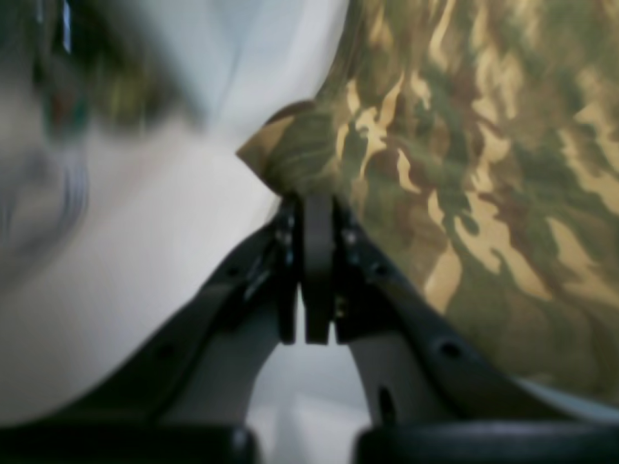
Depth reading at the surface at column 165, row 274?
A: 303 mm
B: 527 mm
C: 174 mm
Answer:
A
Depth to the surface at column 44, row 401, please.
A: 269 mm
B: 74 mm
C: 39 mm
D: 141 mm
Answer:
A
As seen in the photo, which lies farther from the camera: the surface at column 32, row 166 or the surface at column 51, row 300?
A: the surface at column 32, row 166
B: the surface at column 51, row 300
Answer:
A
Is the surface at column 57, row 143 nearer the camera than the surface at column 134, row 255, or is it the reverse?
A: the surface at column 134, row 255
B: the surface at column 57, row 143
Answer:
A
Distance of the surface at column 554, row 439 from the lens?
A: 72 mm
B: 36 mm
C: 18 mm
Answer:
B
